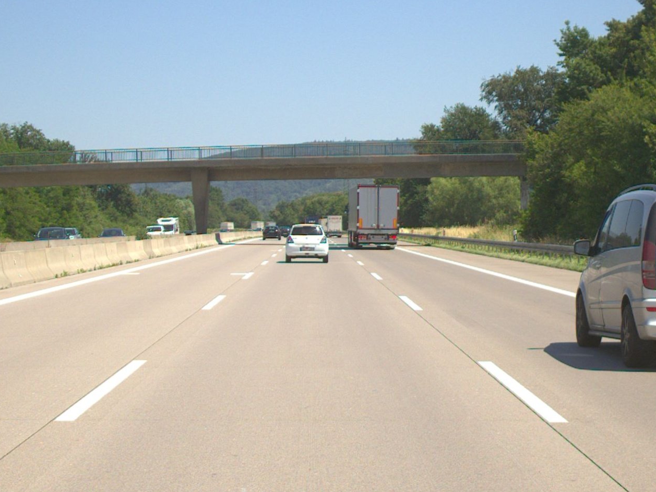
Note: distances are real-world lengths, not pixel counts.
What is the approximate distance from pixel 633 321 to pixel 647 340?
22.8 inches

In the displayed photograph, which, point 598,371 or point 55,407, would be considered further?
point 598,371

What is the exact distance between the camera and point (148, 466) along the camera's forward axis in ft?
36.1

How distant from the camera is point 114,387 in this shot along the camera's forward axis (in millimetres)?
16185

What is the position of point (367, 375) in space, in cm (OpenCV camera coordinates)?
(39, 127, 1771)

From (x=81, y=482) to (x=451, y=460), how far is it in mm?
2414

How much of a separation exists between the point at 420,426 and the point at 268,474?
2.78 meters

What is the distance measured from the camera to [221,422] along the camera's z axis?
13.7 meters

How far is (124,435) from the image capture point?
12660 mm

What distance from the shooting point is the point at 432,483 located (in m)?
10.5

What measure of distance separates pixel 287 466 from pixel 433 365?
26.4 ft

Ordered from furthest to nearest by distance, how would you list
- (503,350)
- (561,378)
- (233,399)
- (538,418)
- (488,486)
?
(503,350)
(561,378)
(233,399)
(538,418)
(488,486)

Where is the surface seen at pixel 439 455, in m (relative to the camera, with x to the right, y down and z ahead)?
(0.73, 1.36, 11.71)

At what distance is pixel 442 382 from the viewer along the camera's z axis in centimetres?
1684

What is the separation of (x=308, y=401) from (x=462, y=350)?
255 inches

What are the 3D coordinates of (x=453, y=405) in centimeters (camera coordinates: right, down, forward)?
(105, 132, 1491)

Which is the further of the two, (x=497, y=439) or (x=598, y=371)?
(x=598, y=371)

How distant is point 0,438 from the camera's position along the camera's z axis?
12451 millimetres

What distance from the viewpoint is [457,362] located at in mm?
19301

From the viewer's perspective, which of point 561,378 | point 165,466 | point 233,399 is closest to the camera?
point 165,466

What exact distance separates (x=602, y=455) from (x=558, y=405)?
10.6 ft

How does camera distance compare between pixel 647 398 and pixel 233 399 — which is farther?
pixel 647 398

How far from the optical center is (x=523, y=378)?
1750 centimetres
